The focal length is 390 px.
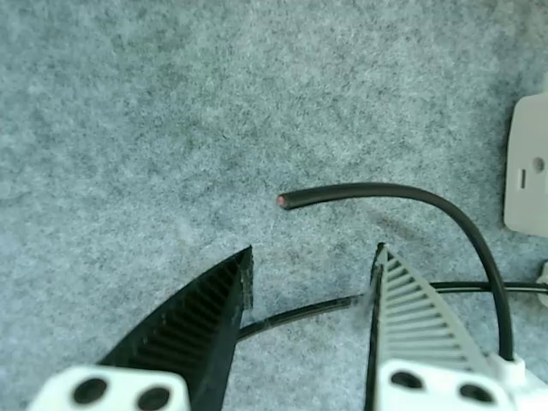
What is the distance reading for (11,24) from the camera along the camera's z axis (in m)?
0.12

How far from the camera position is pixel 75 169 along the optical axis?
128 mm

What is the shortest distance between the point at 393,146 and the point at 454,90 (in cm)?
3.0

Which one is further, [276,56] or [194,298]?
[276,56]

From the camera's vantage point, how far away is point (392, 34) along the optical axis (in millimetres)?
134

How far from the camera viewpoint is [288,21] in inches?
5.11

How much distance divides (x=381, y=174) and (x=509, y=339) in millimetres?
72

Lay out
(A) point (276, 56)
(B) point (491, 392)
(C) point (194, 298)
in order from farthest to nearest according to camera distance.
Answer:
(A) point (276, 56) > (C) point (194, 298) > (B) point (491, 392)

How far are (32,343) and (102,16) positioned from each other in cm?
11.2

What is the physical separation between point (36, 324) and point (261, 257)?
8.0 cm

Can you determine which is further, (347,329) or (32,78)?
(347,329)

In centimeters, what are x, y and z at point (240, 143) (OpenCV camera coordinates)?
(-1.1, -2.1, 13.3)

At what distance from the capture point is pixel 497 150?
144 mm

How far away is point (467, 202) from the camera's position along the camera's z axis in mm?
145

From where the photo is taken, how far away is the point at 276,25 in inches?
5.09

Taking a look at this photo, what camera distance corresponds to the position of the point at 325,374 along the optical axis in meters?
0.15

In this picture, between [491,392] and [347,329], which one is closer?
[491,392]

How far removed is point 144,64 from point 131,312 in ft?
0.28

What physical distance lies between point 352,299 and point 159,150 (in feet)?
0.29

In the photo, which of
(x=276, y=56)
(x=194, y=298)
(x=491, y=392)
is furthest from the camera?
(x=276, y=56)

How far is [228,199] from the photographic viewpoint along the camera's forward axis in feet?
0.44

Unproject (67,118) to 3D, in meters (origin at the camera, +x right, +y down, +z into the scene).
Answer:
(-0.067, -0.028, 0.126)

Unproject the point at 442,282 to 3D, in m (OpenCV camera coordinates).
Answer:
(0.060, 0.028, 0.138)
